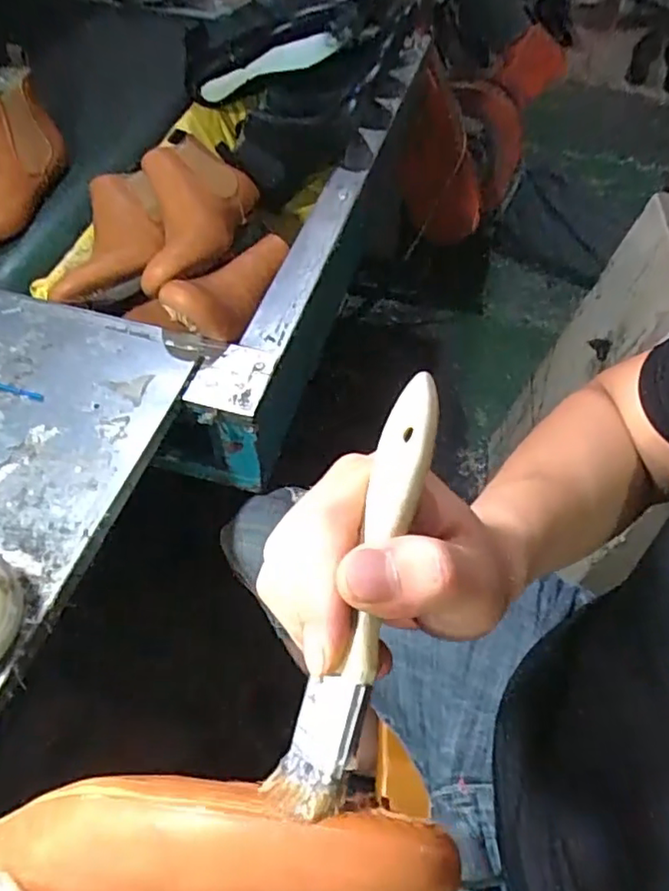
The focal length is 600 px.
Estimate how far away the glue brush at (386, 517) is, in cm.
20.3
